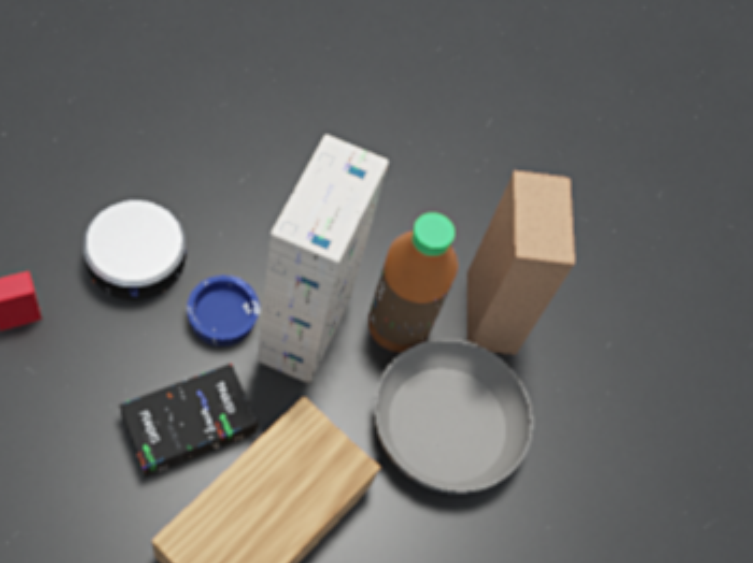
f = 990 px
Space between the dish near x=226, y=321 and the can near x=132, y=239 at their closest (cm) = 2.1 cm
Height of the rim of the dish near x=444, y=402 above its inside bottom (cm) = 2.7 cm
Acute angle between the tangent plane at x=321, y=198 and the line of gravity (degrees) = 90 degrees
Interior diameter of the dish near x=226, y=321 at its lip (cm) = 5.1 cm
